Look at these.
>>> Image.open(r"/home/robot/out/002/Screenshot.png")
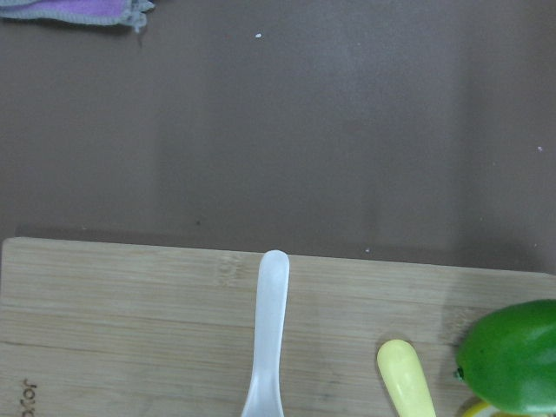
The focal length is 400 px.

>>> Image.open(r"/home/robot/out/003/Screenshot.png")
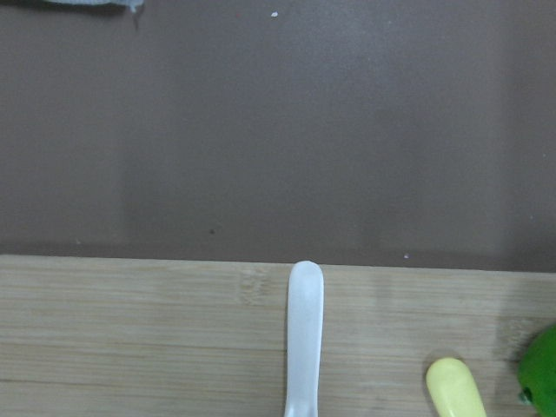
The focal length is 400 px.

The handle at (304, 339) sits 18.7 centimetres from the camera.
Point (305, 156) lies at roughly 21.9 centimetres from the camera.
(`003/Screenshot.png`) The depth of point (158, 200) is 22.2 centimetres.
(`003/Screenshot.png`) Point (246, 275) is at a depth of 20.3 centimetres.
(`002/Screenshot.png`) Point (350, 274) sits 22.9 centimetres from the camera.
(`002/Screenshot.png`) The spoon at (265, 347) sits 21.6 centimetres from the camera.
